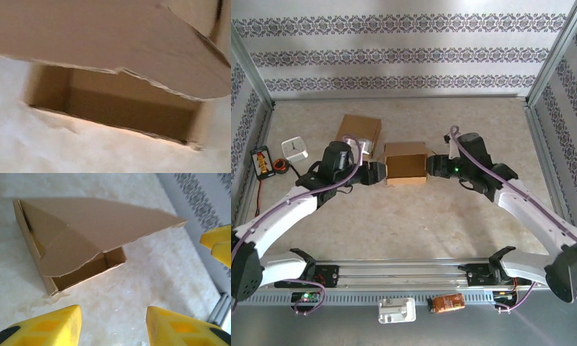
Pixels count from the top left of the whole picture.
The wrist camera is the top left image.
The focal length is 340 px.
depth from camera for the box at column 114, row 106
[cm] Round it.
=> 31cm
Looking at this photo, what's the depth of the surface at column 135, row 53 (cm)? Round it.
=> 12cm
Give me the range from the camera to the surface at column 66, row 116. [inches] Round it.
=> 12in
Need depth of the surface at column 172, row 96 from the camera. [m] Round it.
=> 0.29m
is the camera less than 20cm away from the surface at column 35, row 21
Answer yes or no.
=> yes
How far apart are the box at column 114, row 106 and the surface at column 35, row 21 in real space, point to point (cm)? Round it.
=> 17cm
